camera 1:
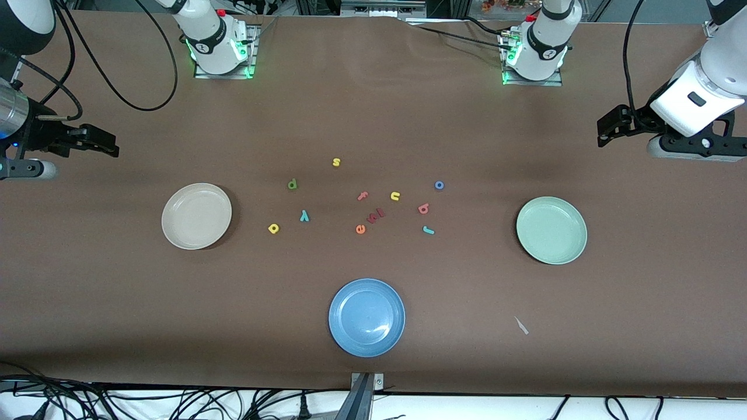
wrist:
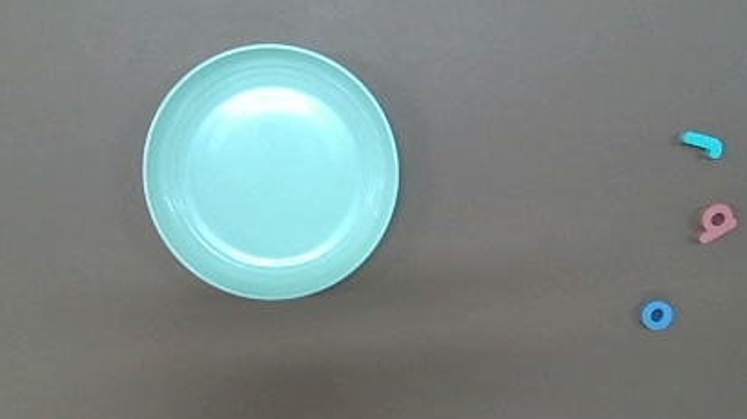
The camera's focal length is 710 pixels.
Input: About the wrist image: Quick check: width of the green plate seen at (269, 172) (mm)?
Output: Around 198 mm
